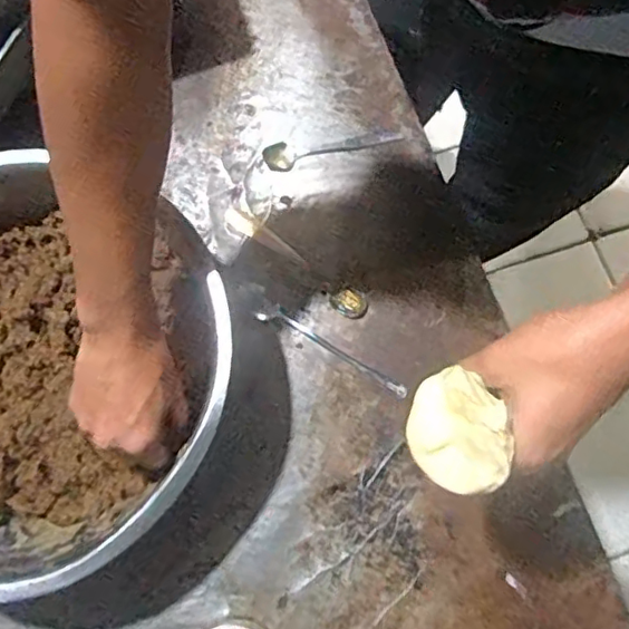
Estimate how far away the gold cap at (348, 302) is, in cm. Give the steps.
Opposite edges: (329, 303), (368, 303)
True size across the view: about 3.9 cm
Apparent size = 368 - 329 = 39 px
Focal length: about 660 px
Distance = focal length * true size / apparent size = 660 * 3.9 / 39 = 66.0 cm
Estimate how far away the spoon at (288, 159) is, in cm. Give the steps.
Opposite edges: (261, 151), (403, 140)
True size across the view: about 15.0 cm
Apparent size = sqrt((403 - 261)^2 + (151 - 140)^2) = 142 px
Distance = focal length * true size / apparent size = 660 * 15.0 / 142 = 69.7 cm
